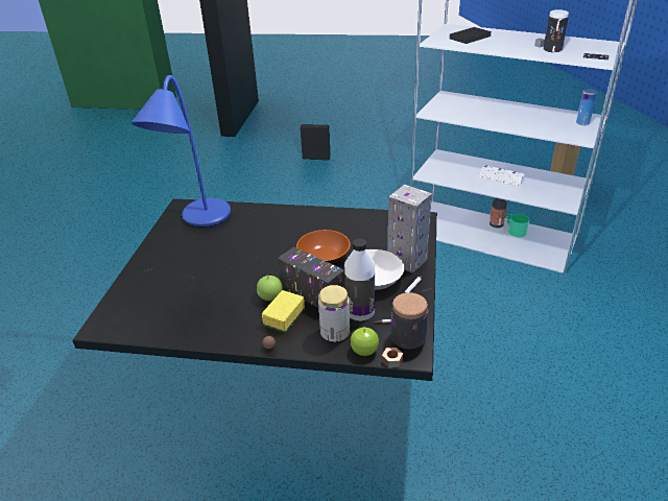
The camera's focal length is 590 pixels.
> Need depth of the bottle at [360, 282] from the camera.
[A] 2.61 m
[B] 5.17 m
[C] 1.32 m
[C] 1.32 m
> How long would a straight line from the bowl at [325, 244] to the point at [336, 254] be?
[A] 0.02 m
[B] 0.10 m
[C] 0.21 m
[D] 0.05 m
[D] 0.05 m
> Distance of the jar at [334, 313] from the lens?
[A] 3.66 m
[B] 6.18 m
[C] 1.28 m
[D] 2.16 m
[C] 1.28 m
> Please estimate how far the jar at [334, 313] lies from the bottle at [360, 282].
[A] 0.10 m
[B] 0.14 m
[A] 0.10 m
> Would you say the bowl at [325, 244] or the box at [307, 275] is farther from the camera?
[A] the bowl
[B] the box
[A] the bowl
> depth of the point at [295, 386]
[A] 1.07 m
[B] 2.10 m
[C] 4.14 m
[D] 0.54 m
[B] 2.10 m
